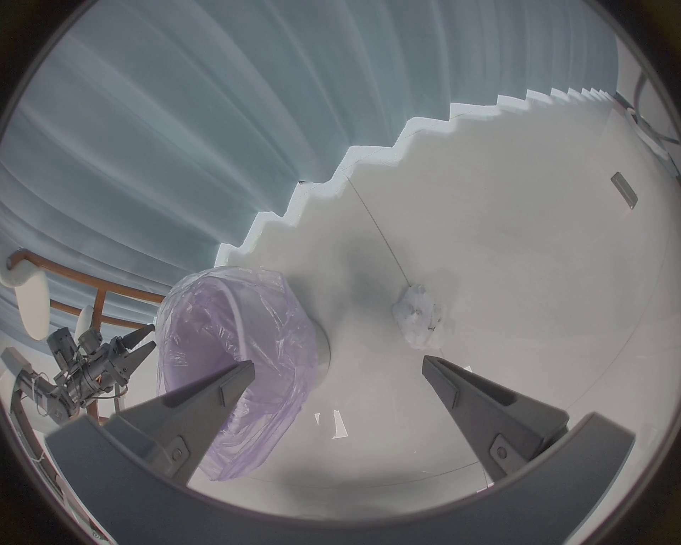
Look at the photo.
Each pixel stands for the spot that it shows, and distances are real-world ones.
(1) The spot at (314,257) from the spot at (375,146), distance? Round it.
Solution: 15 inches
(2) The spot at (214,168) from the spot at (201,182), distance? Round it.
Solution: 2 inches
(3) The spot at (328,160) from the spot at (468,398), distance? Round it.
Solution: 21 inches
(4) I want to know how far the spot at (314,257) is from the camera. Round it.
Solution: 18 inches
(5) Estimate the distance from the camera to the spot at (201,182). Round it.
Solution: 16 inches
